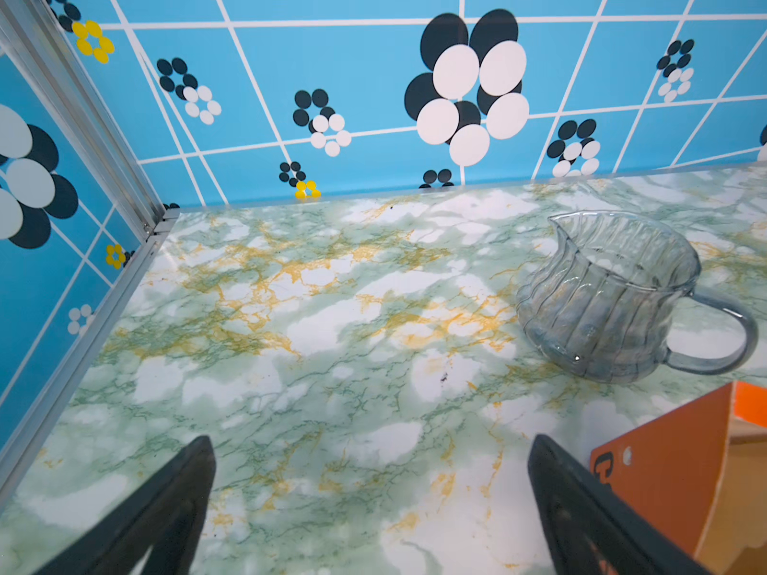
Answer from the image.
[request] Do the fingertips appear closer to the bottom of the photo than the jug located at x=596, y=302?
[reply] yes
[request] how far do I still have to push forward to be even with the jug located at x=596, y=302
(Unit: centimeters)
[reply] 12.5
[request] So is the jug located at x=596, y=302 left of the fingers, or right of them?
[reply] right
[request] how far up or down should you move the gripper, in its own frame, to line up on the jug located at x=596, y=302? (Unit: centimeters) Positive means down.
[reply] 3.3
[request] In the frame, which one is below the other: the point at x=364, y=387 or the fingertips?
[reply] the fingertips
